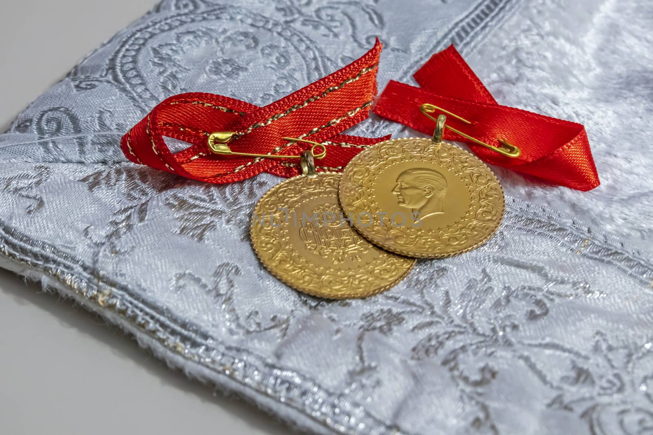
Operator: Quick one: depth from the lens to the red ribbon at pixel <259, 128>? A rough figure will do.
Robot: 12 centimeters
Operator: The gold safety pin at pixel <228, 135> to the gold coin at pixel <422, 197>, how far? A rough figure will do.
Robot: 3 centimeters
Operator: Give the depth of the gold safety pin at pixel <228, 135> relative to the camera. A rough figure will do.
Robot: 12 centimeters
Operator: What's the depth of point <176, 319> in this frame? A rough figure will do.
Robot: 11 centimeters
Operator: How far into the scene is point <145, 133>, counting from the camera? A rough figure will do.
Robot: 11 centimeters
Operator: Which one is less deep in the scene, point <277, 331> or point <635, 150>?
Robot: Point <277, 331>
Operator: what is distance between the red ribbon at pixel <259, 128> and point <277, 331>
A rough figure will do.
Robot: 3 centimeters
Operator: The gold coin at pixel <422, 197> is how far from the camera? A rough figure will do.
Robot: 11 centimeters
